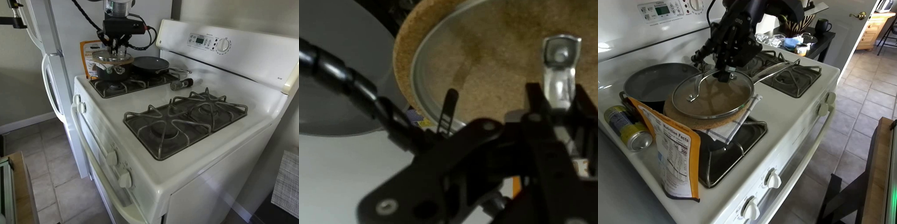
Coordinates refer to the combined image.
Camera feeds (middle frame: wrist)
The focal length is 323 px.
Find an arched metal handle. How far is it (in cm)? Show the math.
Position in the image: (562, 55)
Edges: (553, 109), (563, 34)
Size in the image = √((563 - 553)² + (109 - 34)²) = 76 px
Physical size ≈ 3.6 cm
Depth = focal length × physical size / size in the image = 323 × 3.6 / 76 = 15.3 cm
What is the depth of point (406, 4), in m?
0.30
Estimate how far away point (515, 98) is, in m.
0.21
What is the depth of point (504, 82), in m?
0.20
